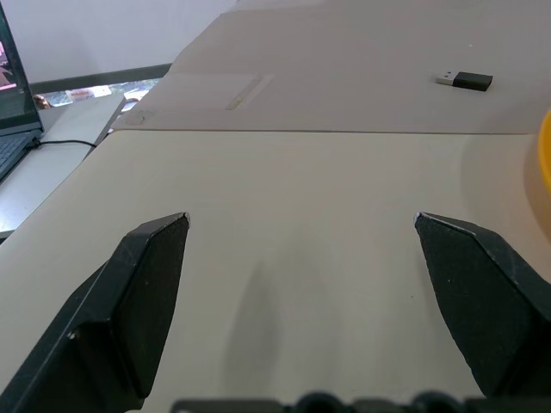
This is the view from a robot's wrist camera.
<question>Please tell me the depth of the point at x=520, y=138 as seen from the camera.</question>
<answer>182 millimeters</answer>
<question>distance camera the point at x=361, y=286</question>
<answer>134 millimeters</answer>
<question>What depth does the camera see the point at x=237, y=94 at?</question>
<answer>291 millimeters</answer>
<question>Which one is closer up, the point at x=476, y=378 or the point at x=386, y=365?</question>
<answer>The point at x=476, y=378</answer>
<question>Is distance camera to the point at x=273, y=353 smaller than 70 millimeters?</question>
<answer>No</answer>
